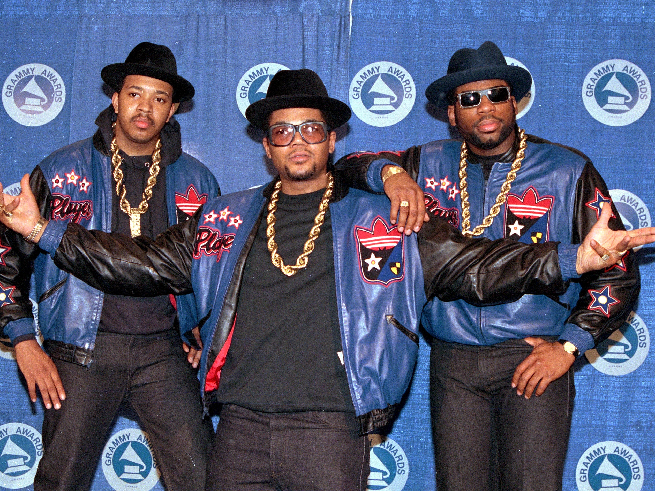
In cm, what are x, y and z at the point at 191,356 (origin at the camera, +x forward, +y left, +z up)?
(334, 70, -57)

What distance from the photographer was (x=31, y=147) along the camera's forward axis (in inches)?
164

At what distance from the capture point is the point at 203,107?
13.4 feet

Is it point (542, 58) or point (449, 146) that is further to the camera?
point (542, 58)

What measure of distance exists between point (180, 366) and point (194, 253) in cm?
70

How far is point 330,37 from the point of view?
4.01 m

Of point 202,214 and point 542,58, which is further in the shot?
point 542,58

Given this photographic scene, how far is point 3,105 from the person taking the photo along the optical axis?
4.19m

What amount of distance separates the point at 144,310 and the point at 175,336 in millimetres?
229

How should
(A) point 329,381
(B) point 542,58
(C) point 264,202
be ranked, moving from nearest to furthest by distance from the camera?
(A) point 329,381 < (C) point 264,202 < (B) point 542,58

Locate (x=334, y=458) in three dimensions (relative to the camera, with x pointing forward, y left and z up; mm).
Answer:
(2406, -26, -794)

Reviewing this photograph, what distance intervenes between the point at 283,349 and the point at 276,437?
33cm

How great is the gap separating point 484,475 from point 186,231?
5.62 ft

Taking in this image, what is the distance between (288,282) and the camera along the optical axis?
2623 millimetres

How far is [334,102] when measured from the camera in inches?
110

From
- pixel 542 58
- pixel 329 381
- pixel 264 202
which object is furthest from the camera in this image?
pixel 542 58

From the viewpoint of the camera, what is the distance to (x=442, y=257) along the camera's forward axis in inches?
104

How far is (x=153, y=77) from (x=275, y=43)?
997 mm

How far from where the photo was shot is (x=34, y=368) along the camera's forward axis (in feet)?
9.82

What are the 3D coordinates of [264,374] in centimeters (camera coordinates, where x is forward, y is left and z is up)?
(250, 24, -50)

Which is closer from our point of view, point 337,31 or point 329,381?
point 329,381

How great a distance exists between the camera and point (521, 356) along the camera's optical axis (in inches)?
112

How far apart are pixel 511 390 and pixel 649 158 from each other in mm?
1959
